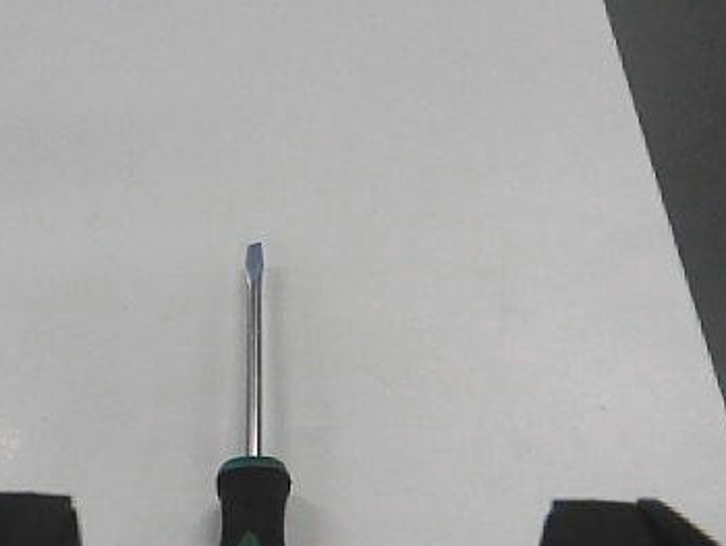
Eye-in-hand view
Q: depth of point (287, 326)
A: 39.9 cm
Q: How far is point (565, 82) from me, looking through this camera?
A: 47.5 cm
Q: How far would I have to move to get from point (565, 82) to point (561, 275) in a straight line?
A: 11.2 cm
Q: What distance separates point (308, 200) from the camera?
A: 43.9 cm
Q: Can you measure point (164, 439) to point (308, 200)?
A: 12.4 cm
